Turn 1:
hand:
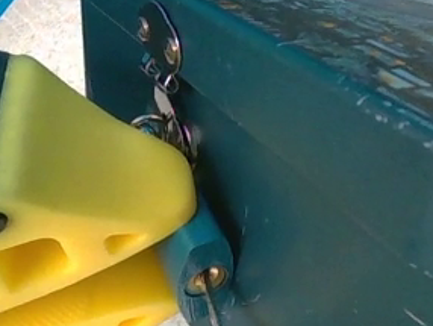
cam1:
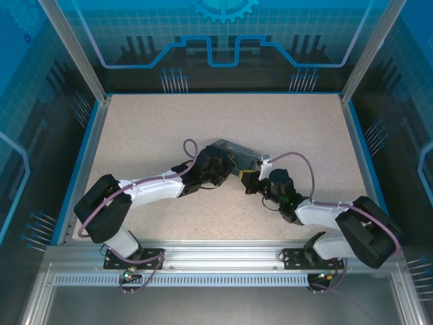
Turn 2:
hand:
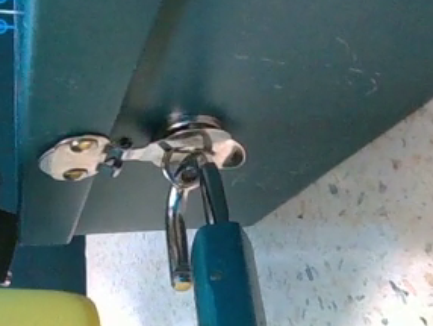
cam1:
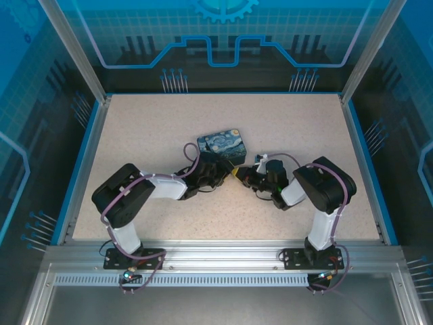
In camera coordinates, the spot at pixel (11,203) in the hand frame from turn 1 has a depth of 8.2 centimeters.
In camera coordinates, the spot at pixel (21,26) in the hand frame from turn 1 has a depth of 61.0 centimeters.
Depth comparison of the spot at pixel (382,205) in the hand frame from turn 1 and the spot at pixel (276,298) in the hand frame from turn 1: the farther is the spot at pixel (276,298) in the hand frame from turn 1.
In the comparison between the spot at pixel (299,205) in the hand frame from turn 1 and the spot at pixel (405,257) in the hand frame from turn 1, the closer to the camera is the spot at pixel (405,257) in the hand frame from turn 1.
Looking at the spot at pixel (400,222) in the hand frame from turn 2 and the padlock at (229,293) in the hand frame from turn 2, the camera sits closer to the padlock at (229,293) in the hand frame from turn 2.
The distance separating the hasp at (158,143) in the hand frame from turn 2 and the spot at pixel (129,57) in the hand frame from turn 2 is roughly 2.8 centimeters.
